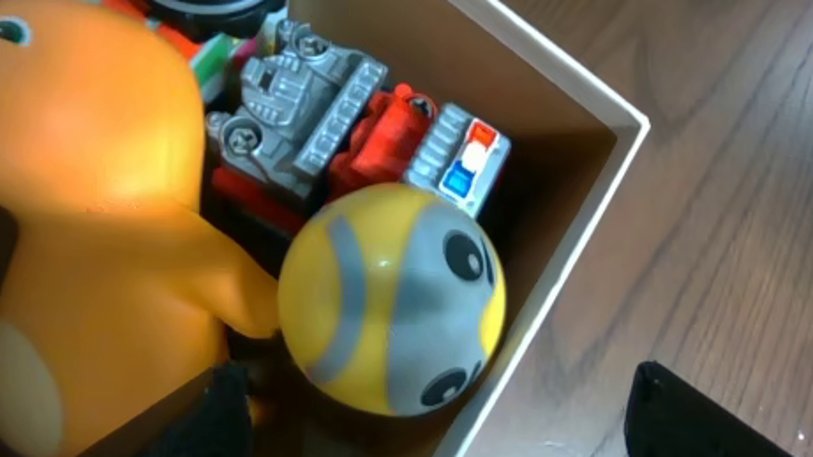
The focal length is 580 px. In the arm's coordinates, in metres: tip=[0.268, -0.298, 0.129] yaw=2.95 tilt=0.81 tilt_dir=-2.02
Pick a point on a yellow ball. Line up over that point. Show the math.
Yellow ball: pixel (392, 276)
Spot straight below the gripper: (381, 390)
Gap right in the image ≈ -0.001 m
Gap up in the image ≈ 0.025 m
Image right, in the arm's axes = (cos(yaw), sin(yaw)) = (cos(2.95), sin(2.95)) = (-0.982, 0.190)
Image up, in the arm's axes = (-sin(yaw), cos(yaw)) = (-0.190, -0.982)
Move = gap right · image right + gap up · image up = -0.001 · (-0.982, 0.190) + 0.025 · (-0.190, -0.982) = (-0.004, -0.025) m
Goal = tip + move = (0.268, -0.298) + (-0.004, -0.025) = (0.264, -0.323) m
Distance to move = √((-0.004)² + (-0.025)²) = 0.025 m
Lined up to begin with (within 0.02 m)? 0.025 ≥ 0.02, so no
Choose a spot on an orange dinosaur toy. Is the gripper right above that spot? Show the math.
Orange dinosaur toy: pixel (55, 103)
Spot straight below the gripper: (381, 390)
Gap right in the image ≈ -0.083 m
Gap up in the image ≈ 0.067 m
Image right, in the arm's axes = (cos(yaw), sin(yaw)) = (cos(2.95), sin(2.95)) = (-0.982, 0.190)
Image up, in the arm's axes = (-sin(yaw), cos(yaw)) = (-0.190, -0.982)
Move = gap right · image right + gap up · image up = -0.083 · (-0.982, 0.190) + 0.067 · (-0.190, -0.982) = (0.069, -0.082) m
Goal = tip + move = (0.268, -0.298) + (0.069, -0.082) = (0.337, -0.380) m
Distance to move = √(0.069² + (-0.082)²) = 0.107 m
Lined up (within 0.02 m)? 0.107 ≥ 0.02, so no
